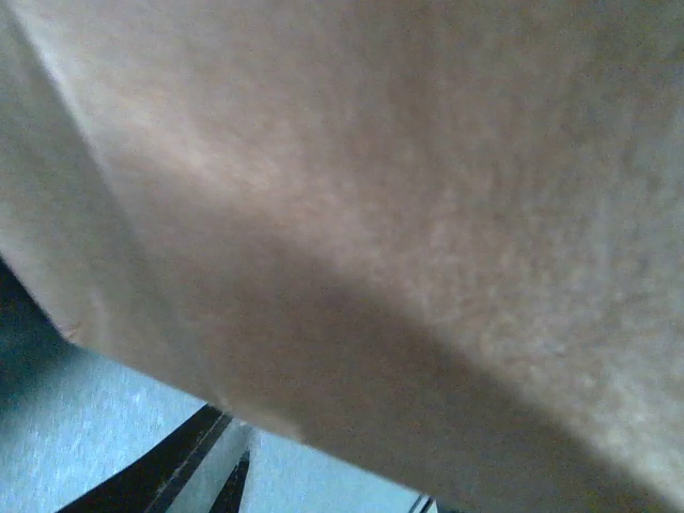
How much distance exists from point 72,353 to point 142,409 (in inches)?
1.03

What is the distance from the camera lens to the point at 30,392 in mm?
89

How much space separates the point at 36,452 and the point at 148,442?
0.028 m

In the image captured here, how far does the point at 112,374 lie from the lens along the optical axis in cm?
10.4

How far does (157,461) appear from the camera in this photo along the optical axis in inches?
2.30

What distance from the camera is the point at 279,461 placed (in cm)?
16.3

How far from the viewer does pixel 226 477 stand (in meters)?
0.076

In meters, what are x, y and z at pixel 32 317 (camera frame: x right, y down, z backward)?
(-0.066, 0.012, -0.088)

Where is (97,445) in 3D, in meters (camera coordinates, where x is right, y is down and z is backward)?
(-0.060, 0.046, -0.102)

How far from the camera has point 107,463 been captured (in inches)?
4.10

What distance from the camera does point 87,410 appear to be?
0.324 ft

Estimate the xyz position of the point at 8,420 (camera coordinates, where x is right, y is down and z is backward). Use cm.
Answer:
(-6.9, 3.3, -8.6)

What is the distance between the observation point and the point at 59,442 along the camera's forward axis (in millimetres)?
94

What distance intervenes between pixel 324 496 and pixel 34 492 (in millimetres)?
132

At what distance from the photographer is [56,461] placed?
3.70 inches

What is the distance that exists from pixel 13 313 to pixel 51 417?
2.5 cm

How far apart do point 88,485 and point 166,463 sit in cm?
6.2
